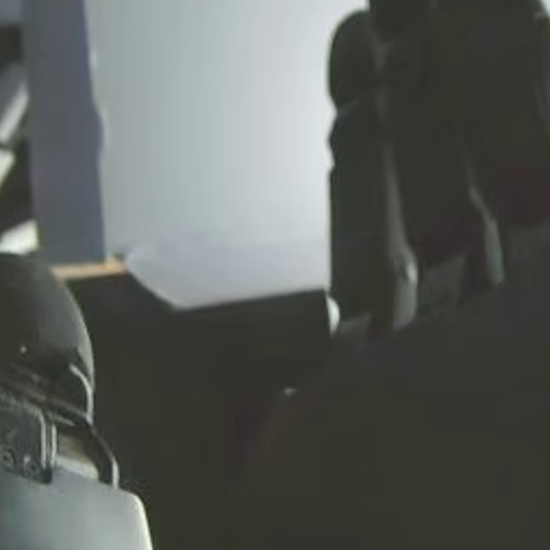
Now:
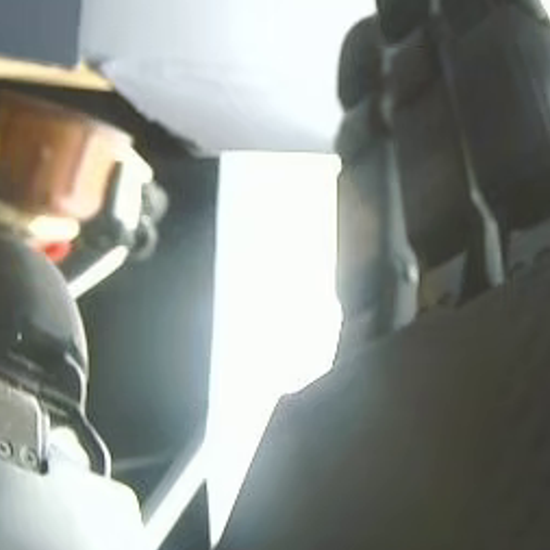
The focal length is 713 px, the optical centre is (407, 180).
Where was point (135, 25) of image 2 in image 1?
[150, 215]
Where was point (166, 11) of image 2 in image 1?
[174, 198]
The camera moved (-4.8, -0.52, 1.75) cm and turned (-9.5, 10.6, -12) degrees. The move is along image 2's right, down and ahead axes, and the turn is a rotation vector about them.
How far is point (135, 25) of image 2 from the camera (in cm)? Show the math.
Same point in image 1: (150, 215)
Lens distortion: small
With the camera's turn undone = (150, 215) rotated by (9.5, -10.6, 12) degrees = (-4, 20)
Shift in x = -4 - 135 = -139 px
Pixels from centre = -4 - 407 = -411 px
Depth = (focal length * move right - pixels from centre * move ahead) / shift = (713 * (-4.8) - (-411) * 1.75) / (-139) = (-3422.4 - (-719.25)) / (-139) = -2703.15 / (-139) = 19.4 cm
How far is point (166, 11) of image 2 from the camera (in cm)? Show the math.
Same point in image 1: (174, 198)
Lens distortion: small
With the camera's turn undone = (174, 198) rotated by (9.5, -10.6, 12) degrees = (27, 7)
Shift in x = 27 - 166 = -139 px
Pixels from centre = 27 - 407 = -380 px
Depth = (focal length * move right - pixels from centre * move ahead) / shift = (713 * (-4.8) - (-380) * 1.75) / (-139) = (-3422.4 - (-665)) / (-139) = -2757.4 / (-139) = 19.8 cm
